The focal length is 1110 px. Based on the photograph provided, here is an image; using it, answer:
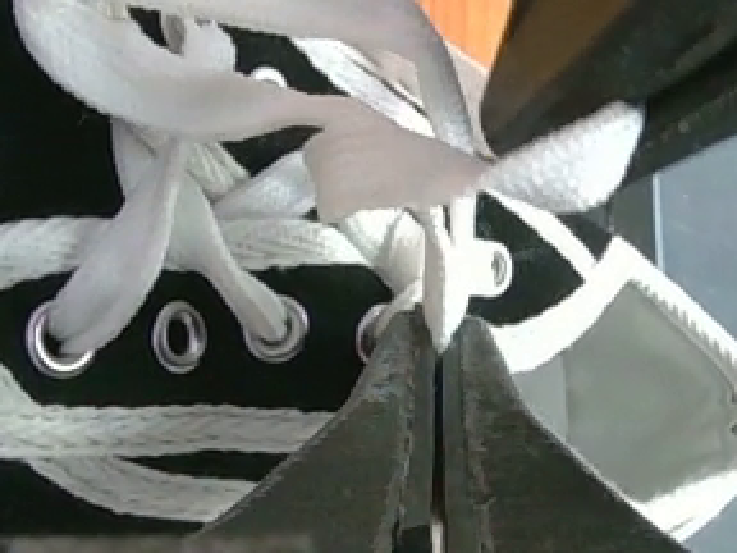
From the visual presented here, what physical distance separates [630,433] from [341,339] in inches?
4.75

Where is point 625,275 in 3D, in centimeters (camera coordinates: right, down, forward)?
(4.4, 0.0, 18.9)

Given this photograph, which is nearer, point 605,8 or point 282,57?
point 605,8

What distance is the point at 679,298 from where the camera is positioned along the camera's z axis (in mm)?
216

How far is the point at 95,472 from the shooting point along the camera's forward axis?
0.131 metres

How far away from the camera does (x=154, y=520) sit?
5.42 inches

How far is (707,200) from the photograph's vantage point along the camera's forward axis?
0.531 m

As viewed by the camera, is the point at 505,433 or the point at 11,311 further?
the point at 11,311

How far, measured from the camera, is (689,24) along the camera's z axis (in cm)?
9.6

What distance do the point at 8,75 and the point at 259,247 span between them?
3.7cm

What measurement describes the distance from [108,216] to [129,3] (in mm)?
27

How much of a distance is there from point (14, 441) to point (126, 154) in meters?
0.036

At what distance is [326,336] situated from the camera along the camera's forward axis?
150 mm

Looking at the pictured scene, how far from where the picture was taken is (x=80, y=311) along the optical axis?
0.128 meters

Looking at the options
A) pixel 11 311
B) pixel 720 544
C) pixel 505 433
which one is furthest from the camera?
pixel 720 544

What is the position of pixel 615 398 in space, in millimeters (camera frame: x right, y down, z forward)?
(57, 28, 254)

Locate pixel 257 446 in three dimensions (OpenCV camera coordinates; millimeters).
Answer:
(-14, 22, 145)

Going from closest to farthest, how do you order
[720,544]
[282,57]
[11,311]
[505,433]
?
[505,433] < [11,311] < [282,57] < [720,544]

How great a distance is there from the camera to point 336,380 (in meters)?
0.151

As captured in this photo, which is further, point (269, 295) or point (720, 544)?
point (720, 544)

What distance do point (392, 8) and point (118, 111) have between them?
0.033 meters

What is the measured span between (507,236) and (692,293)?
34.5 centimetres

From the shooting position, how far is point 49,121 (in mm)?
130
